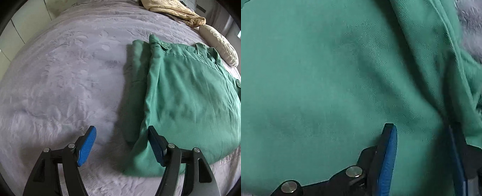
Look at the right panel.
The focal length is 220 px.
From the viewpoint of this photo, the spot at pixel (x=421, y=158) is 12 centimeters away.
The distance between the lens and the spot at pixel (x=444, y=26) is 11 centimeters.
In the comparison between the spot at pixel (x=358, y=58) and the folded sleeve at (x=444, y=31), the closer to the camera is the folded sleeve at (x=444, y=31).
